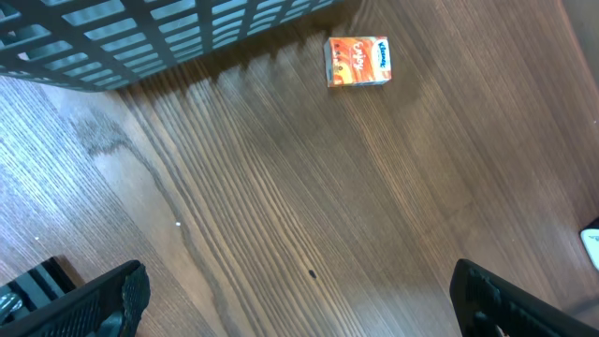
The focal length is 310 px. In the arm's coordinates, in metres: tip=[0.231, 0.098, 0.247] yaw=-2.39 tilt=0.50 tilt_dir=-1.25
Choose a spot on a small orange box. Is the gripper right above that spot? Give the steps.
Small orange box: pixel (357, 55)
Where the gripper would land: (248, 197)
Offset right in the picture ≈ 0.119 m
Offset up in the picture ≈ 0.163 m
Picture right, in the arm's axes = (cos(yaw), sin(yaw)) = (cos(-2.39), sin(-2.39)) = (-0.731, -0.683)
Picture up, in the arm's axes = (-sin(yaw), cos(yaw)) = (0.683, -0.731)
Move = offset right · picture right + offset up · picture up = 0.119 · (-0.731, -0.683) + 0.163 · (0.683, -0.731) = (0.024, -0.200) m
New position = tip + move = (0.231, 0.098) + (0.024, -0.200) = (0.255, -0.102) m
Distance to move = √(0.024² + (-0.200)²) = 0.201 m
Lined up (within 0.02 m)? 0.201 ≥ 0.02, so no
